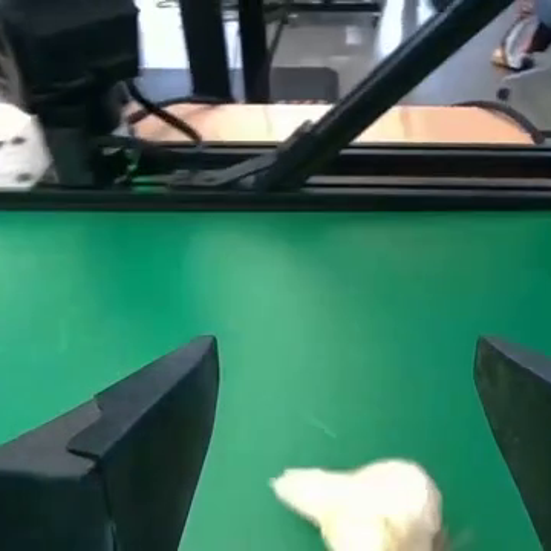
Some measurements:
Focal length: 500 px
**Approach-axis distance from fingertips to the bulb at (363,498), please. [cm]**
4.4 cm.

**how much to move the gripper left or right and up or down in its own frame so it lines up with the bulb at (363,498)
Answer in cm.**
Right by 1.1 cm and down by 7.9 cm.

